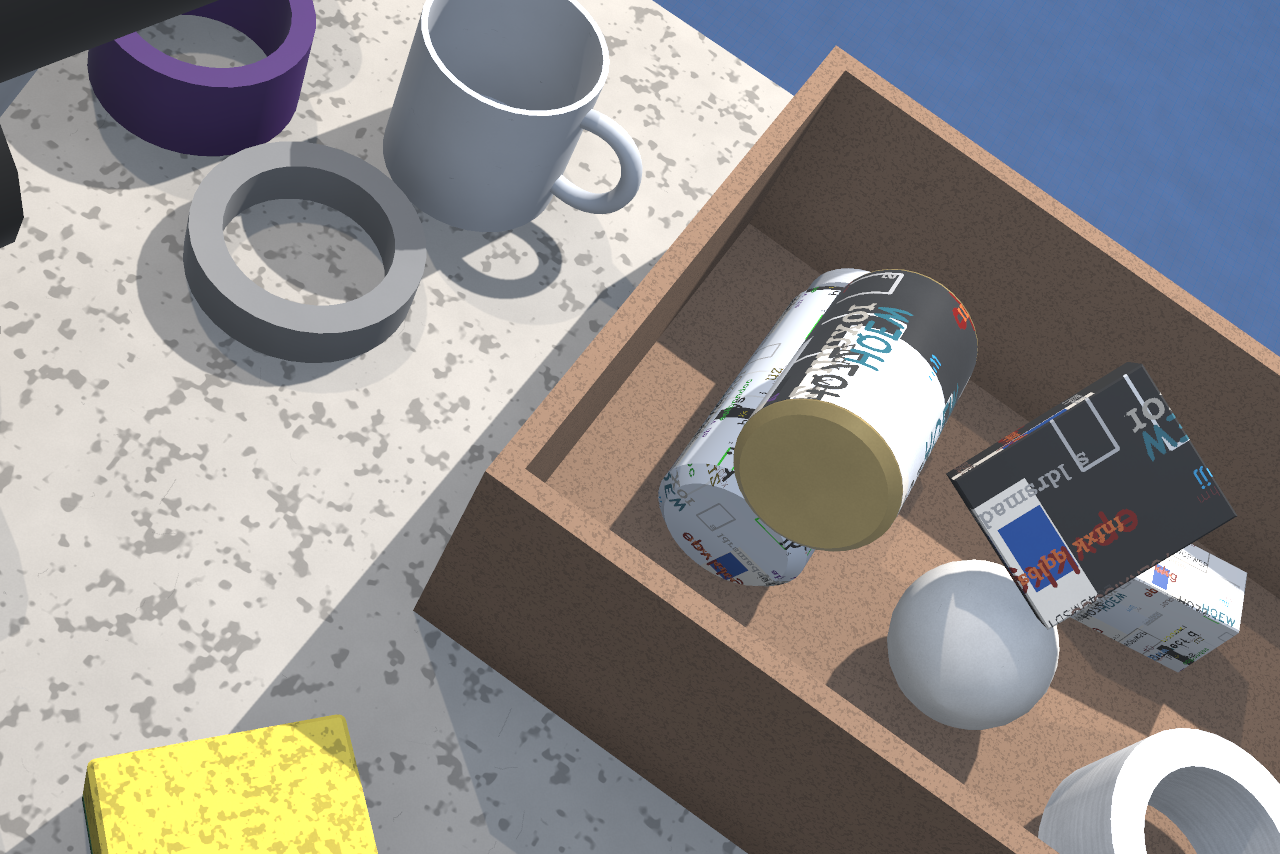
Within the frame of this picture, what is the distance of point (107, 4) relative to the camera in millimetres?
343

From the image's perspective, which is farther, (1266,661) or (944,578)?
(1266,661)

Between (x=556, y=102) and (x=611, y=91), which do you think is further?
(x=611, y=91)

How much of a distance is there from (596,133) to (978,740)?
12.73 inches

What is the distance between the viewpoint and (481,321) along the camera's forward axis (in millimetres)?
767

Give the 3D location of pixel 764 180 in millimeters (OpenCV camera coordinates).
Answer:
(56, -111, 746)

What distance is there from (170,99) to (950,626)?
0.409m

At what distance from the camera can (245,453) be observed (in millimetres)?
693

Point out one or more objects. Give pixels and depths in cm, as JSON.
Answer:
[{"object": "ball", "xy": [970, 646], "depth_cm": 68.1}]

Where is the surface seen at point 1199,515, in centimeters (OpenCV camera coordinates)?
(22.3, 3.5, 65.7)

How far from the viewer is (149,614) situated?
25.33 inches

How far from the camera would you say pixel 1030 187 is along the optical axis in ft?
2.485

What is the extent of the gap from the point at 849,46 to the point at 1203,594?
135.2cm

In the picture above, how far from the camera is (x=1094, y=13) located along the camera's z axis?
219.5cm

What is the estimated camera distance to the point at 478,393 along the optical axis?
74.6 cm

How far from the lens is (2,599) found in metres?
0.628

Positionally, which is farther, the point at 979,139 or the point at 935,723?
the point at 979,139

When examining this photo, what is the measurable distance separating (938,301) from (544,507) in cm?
19.5
